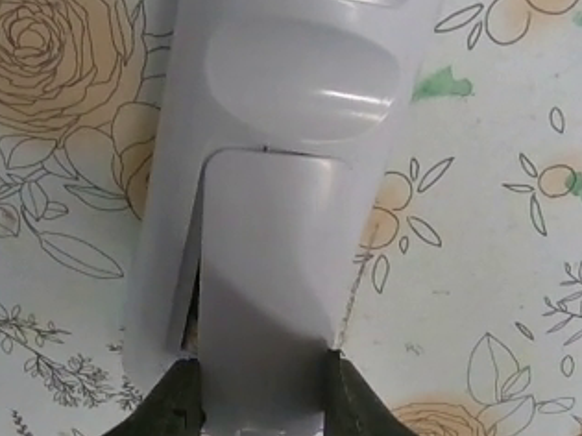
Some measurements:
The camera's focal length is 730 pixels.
the surface at <82, 414> / the surface at <475, 67> distance (cm): 13.1
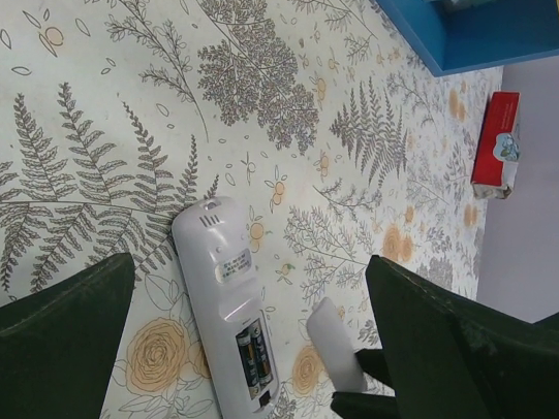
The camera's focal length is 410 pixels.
the surface at <67, 103> / the surface at <369, 137> distance (cm): 27.8
